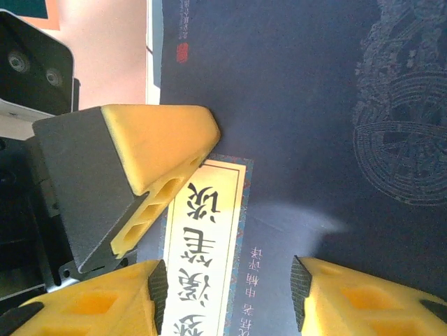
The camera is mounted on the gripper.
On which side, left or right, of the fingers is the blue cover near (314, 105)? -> right
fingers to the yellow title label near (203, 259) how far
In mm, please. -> 20 mm from the fingertips.
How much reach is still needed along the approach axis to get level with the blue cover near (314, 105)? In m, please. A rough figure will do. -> Approx. 0.02 m.
